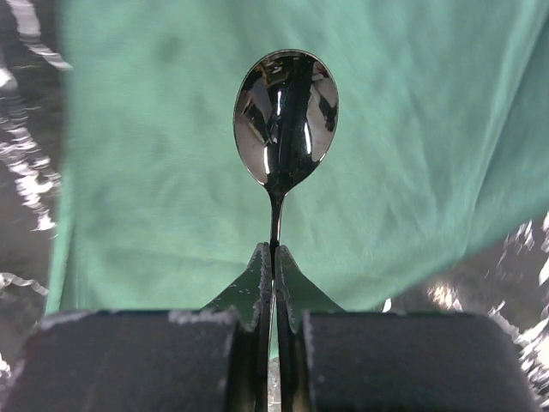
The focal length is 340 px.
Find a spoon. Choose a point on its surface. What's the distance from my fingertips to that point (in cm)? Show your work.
Where the fingertips would meet: pixel (273, 253), depth ≈ 14.9 cm
Spoon: pixel (285, 120), depth ≈ 11.9 cm
Forward = object depth - fingertip depth = 11.9 - 14.9 = -3.0 cm
Right of the fingertips ≈ 0.4 cm
Down from the fingertips ≈ -5.1 cm
Distance = √(forward² + right² + down²) = √((-3.0)² + 0.4² + (-5.1)²) = 5.9 cm
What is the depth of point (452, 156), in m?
0.207
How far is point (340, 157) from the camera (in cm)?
20.1
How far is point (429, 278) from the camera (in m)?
0.235
